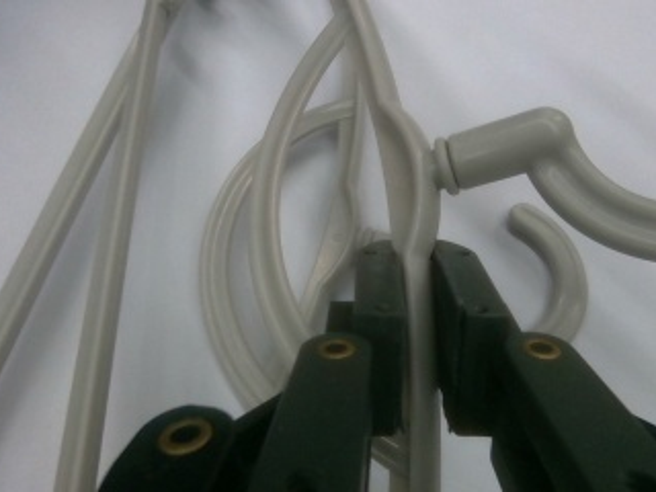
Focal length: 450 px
Operator: depth from camera for the point at (x=529, y=87)
(in m) Round it. Number only.
Robot: 0.19
Operator: Distance to the point at (x=468, y=452) exceeds distance to the point at (x=419, y=443) by how much? (in m) Round it. Number only.
Robot: 0.06
Operator: When you look at this photo, can you tell me which of the two, the point at (x=279, y=50) or the point at (x=105, y=203), is positioned farther away from the camera that took it?
Robot: point at (x=279, y=50)
Operator: Depth to the point at (x=17, y=220), please. (in m) Round it. Number only.
Robot: 0.18
Operator: 0.1 metres — is the point at (x=306, y=259) closer than that to the camera?
Robot: nope
Operator: How far off is the point at (x=419, y=443) from the point at (x=306, y=259)? (in m) Round it. Number only.
Robot: 0.09
